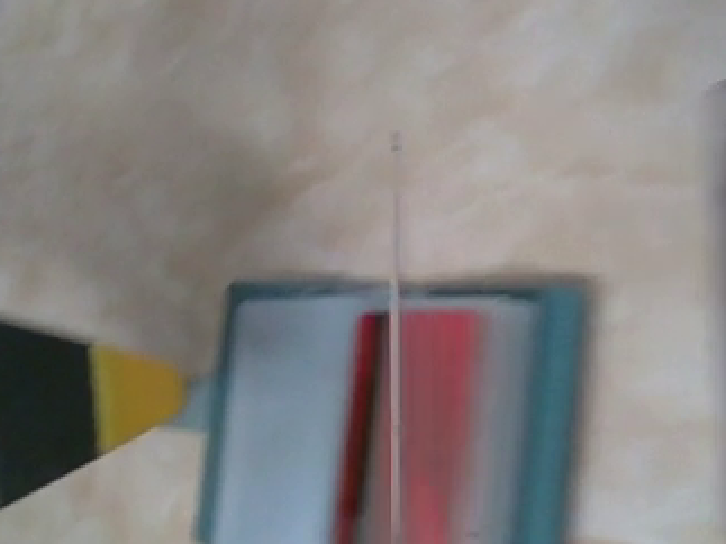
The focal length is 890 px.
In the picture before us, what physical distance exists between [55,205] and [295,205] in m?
0.190

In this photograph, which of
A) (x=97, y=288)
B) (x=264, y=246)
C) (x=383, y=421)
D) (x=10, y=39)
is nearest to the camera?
(x=383, y=421)

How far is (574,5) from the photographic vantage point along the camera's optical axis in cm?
28.4

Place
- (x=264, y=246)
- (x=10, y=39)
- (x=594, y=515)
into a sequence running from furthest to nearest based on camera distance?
1. (x=10, y=39)
2. (x=264, y=246)
3. (x=594, y=515)

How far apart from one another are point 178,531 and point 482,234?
17.9cm

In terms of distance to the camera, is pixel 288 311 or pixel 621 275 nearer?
pixel 621 275

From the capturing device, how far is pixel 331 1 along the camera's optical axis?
36.4 cm

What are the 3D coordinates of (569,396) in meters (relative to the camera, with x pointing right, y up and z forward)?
(0.059, -0.035, 0.249)

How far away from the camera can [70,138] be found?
0.486 meters

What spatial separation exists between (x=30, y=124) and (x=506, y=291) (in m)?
0.356

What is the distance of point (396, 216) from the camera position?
316mm

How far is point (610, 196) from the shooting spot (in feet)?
0.857

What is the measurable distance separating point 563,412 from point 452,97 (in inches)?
4.76

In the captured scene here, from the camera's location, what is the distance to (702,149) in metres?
0.245

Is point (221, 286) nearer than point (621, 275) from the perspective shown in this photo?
No

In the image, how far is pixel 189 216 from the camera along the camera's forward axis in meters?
0.399

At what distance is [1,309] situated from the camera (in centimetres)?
49.9

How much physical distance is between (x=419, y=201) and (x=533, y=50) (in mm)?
64

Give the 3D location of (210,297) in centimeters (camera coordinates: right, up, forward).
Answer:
(-6.4, -1.1, 37.8)

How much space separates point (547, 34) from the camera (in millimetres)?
288

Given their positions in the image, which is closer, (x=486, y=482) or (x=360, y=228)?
(x=486, y=482)

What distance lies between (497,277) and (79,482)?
241 mm

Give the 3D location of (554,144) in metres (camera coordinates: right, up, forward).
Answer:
(0.061, 0.040, 0.278)
